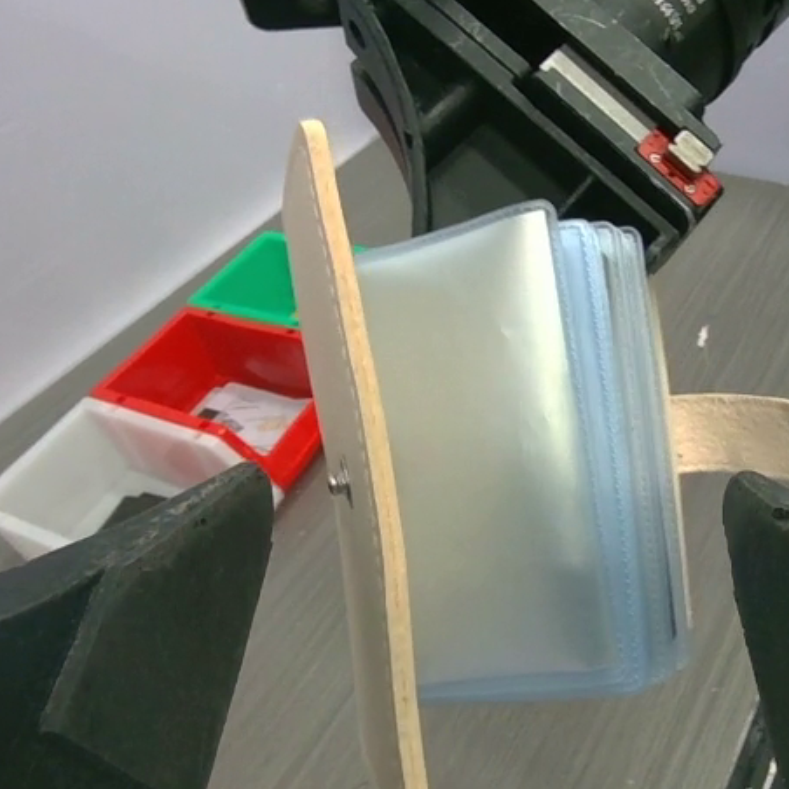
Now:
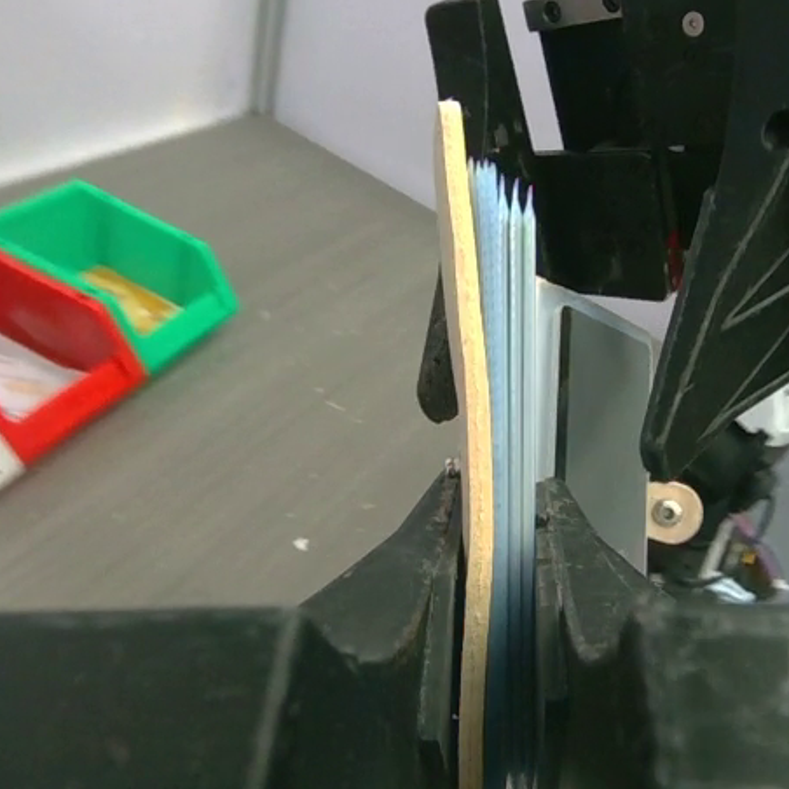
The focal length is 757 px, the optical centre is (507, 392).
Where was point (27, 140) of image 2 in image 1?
[223, 214]
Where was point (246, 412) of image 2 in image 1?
hidden
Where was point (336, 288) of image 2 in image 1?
hidden
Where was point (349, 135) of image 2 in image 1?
hidden
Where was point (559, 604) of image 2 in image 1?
on the gripper
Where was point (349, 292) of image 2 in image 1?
hidden
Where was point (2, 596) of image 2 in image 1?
[297, 606]
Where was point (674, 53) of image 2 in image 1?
moved
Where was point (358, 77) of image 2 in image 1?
hidden
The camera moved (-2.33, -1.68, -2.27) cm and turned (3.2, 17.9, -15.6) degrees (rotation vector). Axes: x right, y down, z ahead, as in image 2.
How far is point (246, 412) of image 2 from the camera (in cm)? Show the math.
In image 1: hidden, so can't triangulate
Depth ≈ 64.6 cm
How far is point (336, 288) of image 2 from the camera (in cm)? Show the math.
In image 1: hidden, so can't triangulate
Depth ≈ 80.7 cm
